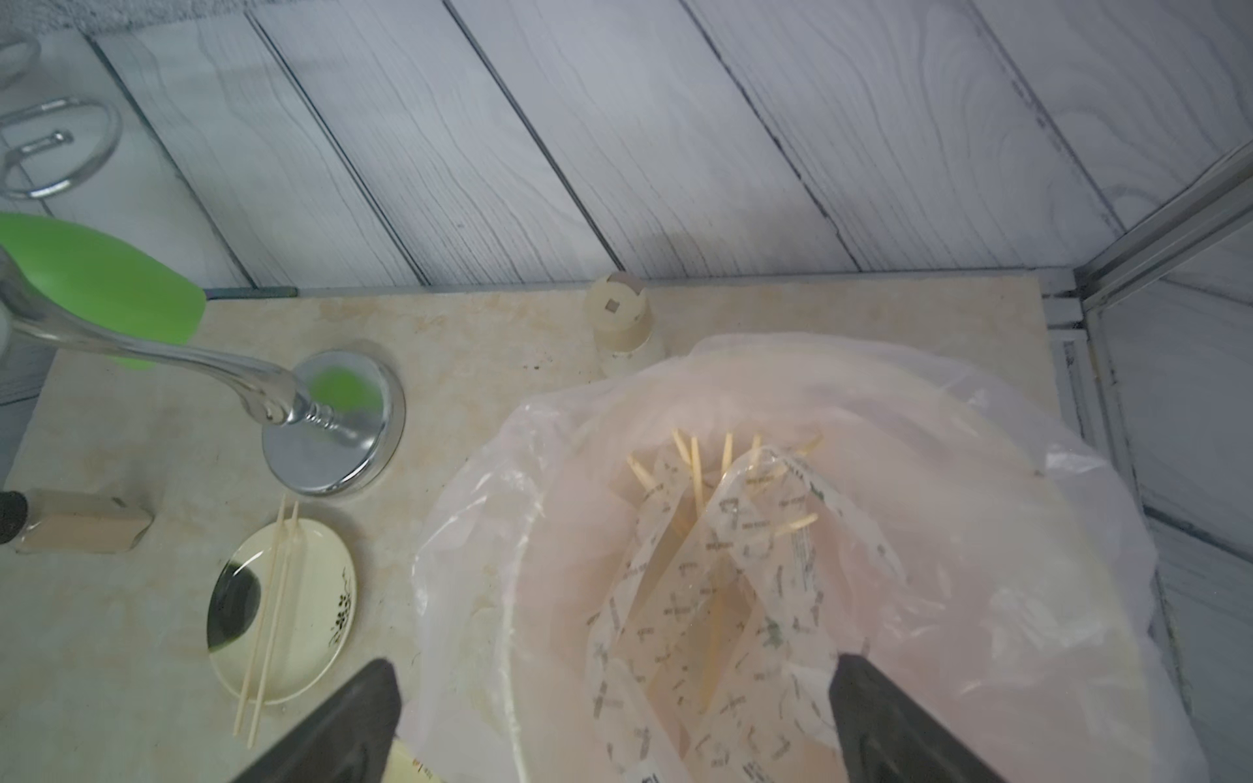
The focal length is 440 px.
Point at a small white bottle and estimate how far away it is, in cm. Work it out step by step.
Location: (617, 320)
Edge pixels: (592, 332), (652, 313)
Apparent span = √((652 - 592)² + (332 - 313)²) = 63 px
Physical span ≈ 4.9 cm
Depth = focal length · physical span / apparent span = 440 · 4.9 / 63 = 34.2 cm
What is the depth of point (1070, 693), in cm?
13.1
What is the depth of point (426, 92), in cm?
31.3
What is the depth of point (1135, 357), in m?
0.370
